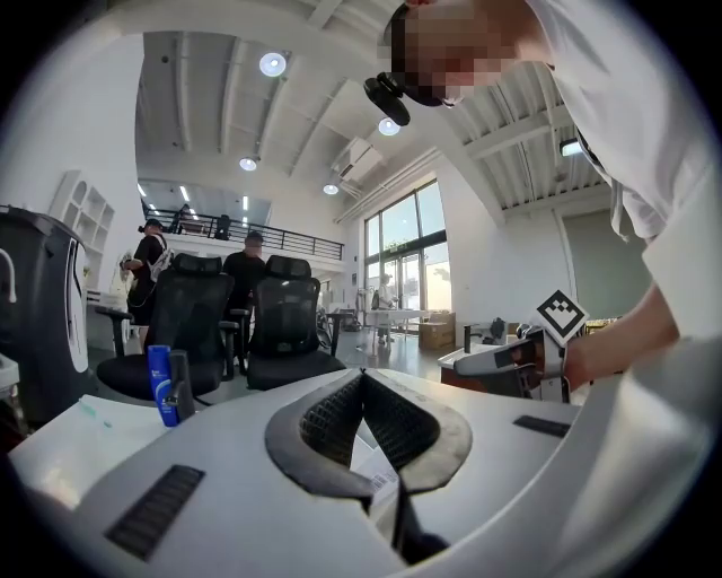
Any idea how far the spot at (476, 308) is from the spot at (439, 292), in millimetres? 1210 millimetres
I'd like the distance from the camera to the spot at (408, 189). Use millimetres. 5132 millimetres
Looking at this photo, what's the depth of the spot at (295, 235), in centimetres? 613.0 centimetres
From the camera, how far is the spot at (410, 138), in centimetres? 420.5 centimetres
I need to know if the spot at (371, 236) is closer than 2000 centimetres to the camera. Yes
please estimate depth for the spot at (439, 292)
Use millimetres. 4350 millimetres
